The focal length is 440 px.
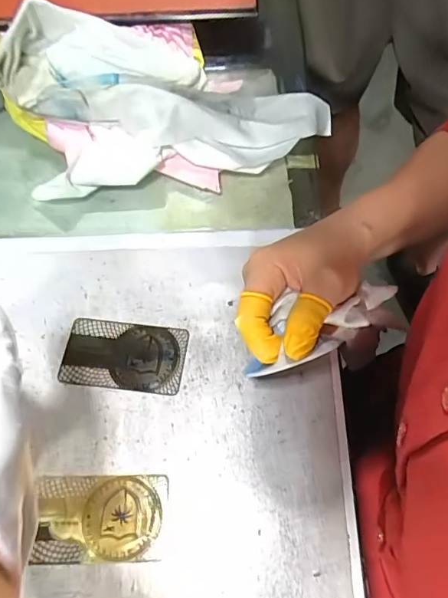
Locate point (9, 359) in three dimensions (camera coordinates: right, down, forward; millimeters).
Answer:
(-98, 28, 205)

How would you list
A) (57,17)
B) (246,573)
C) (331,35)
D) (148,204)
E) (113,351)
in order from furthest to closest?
(331,35) > (57,17) > (148,204) > (113,351) > (246,573)

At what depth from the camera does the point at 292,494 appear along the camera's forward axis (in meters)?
0.263

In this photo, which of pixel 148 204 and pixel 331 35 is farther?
pixel 331 35

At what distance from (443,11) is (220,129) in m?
0.359

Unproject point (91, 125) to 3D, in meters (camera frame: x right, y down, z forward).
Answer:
(-0.113, -0.148, 0.390)

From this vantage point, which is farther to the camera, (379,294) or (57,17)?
(57,17)

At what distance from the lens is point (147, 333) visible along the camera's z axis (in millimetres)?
322

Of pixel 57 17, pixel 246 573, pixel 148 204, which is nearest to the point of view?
pixel 246 573

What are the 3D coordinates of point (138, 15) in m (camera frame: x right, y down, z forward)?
(-0.081, -0.271, 0.439)

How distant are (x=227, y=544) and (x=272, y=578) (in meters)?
0.031

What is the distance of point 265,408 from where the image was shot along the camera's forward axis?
0.950 feet

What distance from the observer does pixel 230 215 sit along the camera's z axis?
0.367 m

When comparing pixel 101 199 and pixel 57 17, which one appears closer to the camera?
pixel 101 199

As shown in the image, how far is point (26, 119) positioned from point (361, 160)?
3.723ft

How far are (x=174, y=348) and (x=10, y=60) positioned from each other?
0.300m

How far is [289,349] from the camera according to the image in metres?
0.237

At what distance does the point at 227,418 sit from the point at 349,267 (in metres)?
0.126

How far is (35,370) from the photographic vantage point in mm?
316

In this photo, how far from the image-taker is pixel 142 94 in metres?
0.370

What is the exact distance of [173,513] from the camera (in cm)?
26.7

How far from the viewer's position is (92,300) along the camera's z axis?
337mm

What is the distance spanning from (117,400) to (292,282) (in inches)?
5.66
